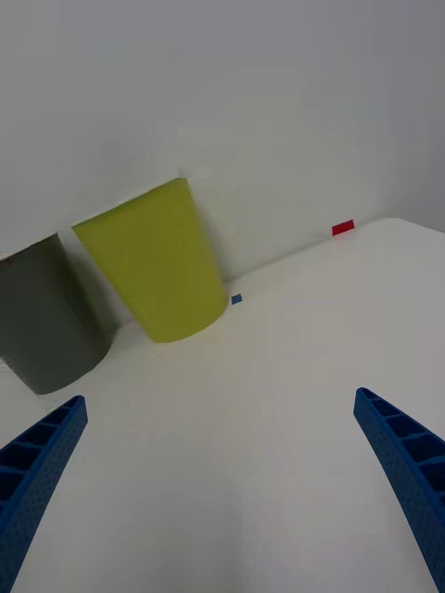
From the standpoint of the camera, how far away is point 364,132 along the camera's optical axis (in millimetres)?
653

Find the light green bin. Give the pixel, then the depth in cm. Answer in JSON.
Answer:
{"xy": [157, 265], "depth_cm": 53.2}

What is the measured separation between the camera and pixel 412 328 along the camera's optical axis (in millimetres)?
381

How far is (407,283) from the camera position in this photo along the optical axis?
46.4cm

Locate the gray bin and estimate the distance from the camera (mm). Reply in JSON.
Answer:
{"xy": [46, 315], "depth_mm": 566}

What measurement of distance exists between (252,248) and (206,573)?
22.35 inches

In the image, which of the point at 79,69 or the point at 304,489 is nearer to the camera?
the point at 304,489

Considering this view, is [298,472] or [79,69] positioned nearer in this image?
[298,472]

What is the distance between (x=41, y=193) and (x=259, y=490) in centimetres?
62.2

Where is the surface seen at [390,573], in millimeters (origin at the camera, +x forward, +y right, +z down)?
(203, 95, 155)

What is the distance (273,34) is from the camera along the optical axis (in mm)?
584

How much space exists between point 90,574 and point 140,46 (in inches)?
27.05

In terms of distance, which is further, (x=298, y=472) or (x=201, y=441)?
(x=201, y=441)

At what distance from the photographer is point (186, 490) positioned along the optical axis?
31.2 cm

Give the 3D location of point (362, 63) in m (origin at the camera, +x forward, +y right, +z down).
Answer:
(0.608, 0.240, -0.396)

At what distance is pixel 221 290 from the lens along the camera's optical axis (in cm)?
61.8

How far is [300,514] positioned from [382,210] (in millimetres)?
620

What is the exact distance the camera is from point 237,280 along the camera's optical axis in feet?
2.389

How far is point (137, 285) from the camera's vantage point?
54.8 cm
